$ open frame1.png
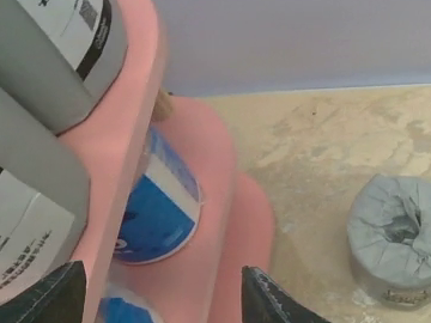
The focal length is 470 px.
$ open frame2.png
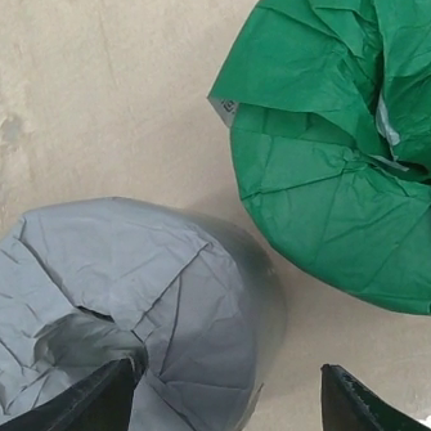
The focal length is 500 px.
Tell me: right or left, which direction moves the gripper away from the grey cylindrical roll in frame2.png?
right
